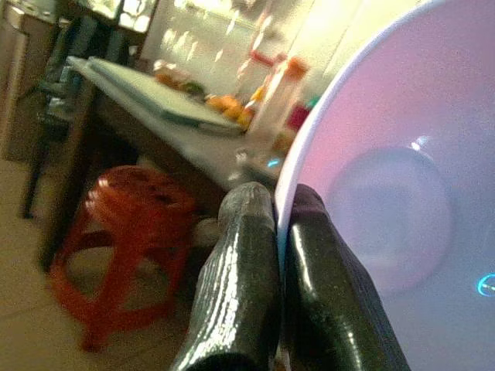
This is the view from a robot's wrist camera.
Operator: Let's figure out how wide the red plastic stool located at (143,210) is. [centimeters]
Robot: Around 38.6 centimeters across.
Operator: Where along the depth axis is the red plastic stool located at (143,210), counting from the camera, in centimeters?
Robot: It's about 84.0 centimeters away.
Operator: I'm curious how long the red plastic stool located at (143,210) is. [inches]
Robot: Approximately 21.7 inches.
